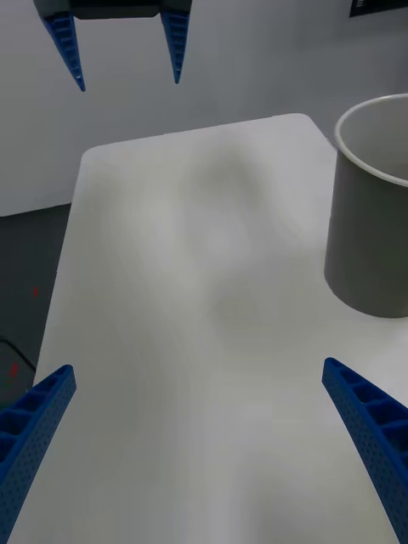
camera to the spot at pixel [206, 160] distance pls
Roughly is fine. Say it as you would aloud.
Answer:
Seventy-nine centimetres
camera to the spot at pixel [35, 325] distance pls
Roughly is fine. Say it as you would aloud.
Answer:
One hundred forty-two centimetres
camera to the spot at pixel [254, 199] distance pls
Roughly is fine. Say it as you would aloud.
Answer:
Sixty-seven centimetres
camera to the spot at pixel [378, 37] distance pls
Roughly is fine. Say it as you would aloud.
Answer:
One hundred fifty-seven centimetres
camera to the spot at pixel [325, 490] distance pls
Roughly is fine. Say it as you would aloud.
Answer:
Thirty-four centimetres
